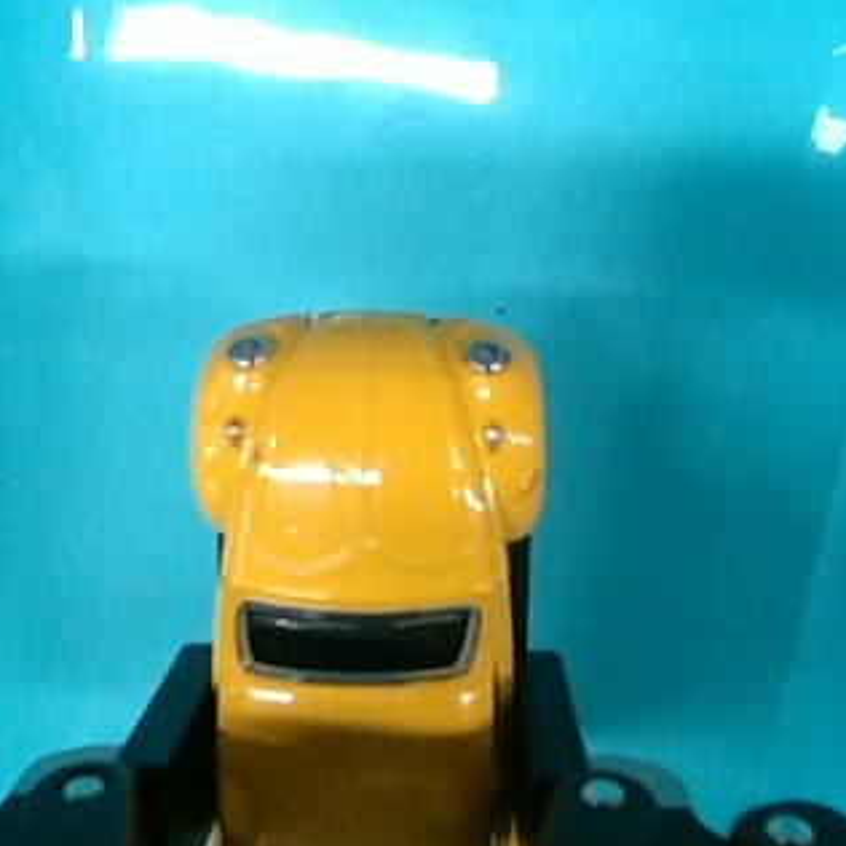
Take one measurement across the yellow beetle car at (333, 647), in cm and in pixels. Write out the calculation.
Physical span ≈ 3.7 cm
Opposite edges: (215, 647), (515, 647)
Span in the image = 515 − 215 = 300 px
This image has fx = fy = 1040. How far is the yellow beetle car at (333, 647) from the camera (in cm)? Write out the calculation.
Distance = focal length × physical span ÷ span in the image = 1040 × 3.7 ÷ 300 = 12.8 cm
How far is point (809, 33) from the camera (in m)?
0.219
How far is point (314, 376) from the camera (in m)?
0.134
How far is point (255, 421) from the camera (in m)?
0.134
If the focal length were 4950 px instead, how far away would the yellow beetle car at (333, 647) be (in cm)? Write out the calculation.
Distance = focal length × physical span ÷ span in the image = 4950 × 3.7 ÷ 300 = 61.0 cm
